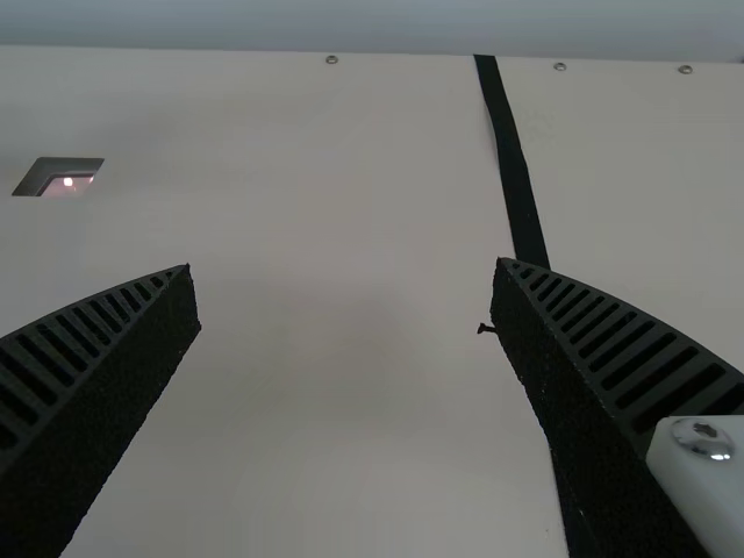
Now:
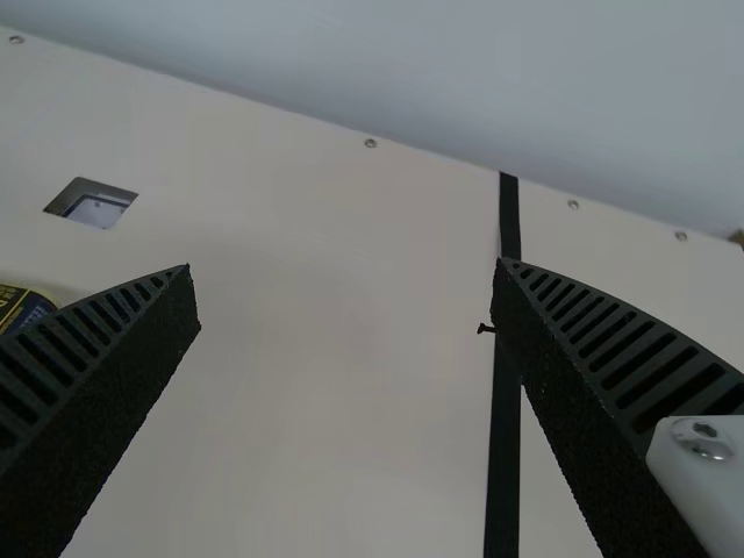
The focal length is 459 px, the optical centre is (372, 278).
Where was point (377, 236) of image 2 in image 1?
[358, 142]
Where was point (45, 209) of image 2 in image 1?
[14, 193]
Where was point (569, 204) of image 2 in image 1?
[555, 67]
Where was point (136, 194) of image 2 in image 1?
[102, 160]
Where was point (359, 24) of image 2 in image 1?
out of view
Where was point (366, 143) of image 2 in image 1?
[327, 60]
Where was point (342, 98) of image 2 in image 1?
[291, 24]
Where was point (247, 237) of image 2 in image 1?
[223, 174]
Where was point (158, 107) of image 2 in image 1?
[107, 79]
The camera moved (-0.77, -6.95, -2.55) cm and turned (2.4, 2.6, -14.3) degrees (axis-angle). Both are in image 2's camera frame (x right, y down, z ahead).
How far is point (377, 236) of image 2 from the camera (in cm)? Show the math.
Same point in image 1: (358, 142)
Lens distortion: small
Corrected for the turn = (358, 142) rotated by (-2.4, -2.6, 14.3) degrees = (369, 161)
Parallax in y = 161 - 236 = -75 px
Pixels from centre = 161 - 278 = -117 px
Depth = (focal length × move down - pixels from centre × move ahead) / parallax = (459 × (-6.95) - (-117) × (-2.55)) / (-75) = (-3190.05 - 298.35) / (-75) = -3488.4 / (-75) = 46.5 cm
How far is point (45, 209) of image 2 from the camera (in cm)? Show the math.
Same point in image 1: (14, 193)
Lens distortion: small
Corrected for the turn = (14, 193) rotated by (-2.4, -2.6, 14.3) degrees = (15, 120)
Parallax in y = 120 - 209 = -89 px
Pixels from centre = 120 - 278 = -158 px
Depth = (focal length × move down - pixels from centre × move ahead) / parallax = (459 × (-6.95) - (-158) × (-2.55)) / (-89) = (-3190.05 - 402.9) / (-89) = -3592.95 / (-89) = 40.4 cm
